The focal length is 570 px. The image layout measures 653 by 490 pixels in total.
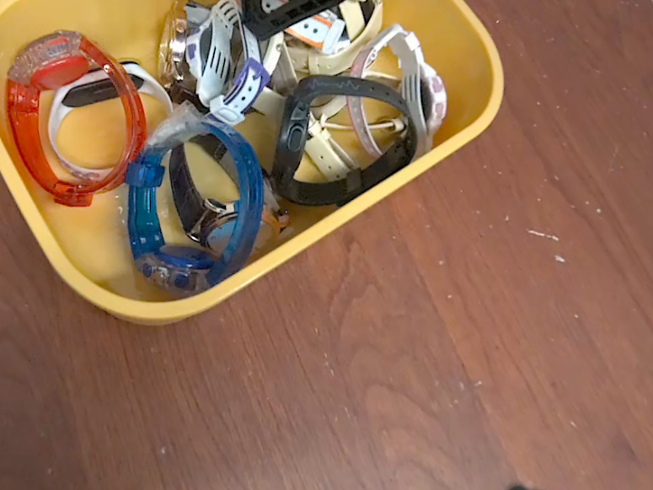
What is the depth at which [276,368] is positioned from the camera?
28.2cm

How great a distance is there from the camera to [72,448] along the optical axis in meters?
0.24

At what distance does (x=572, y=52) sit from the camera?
16.32 inches

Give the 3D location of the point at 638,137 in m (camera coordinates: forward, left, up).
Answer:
(0.405, -0.202, 0.069)

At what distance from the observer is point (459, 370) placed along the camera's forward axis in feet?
1.02

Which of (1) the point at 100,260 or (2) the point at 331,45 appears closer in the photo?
(1) the point at 100,260

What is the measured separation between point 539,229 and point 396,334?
11.3 centimetres

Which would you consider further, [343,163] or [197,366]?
[343,163]

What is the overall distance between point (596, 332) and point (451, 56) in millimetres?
164

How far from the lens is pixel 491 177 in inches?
14.06

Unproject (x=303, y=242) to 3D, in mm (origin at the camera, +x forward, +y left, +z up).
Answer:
(239, 11, 2)

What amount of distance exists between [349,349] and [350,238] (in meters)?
0.06

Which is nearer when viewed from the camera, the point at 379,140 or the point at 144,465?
the point at 144,465

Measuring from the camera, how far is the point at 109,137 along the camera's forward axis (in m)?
0.29

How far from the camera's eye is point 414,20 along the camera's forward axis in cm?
32.7

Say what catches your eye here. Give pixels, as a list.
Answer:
- watch [309,27]

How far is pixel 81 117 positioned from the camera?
28.5 cm

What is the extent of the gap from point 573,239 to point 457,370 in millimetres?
112
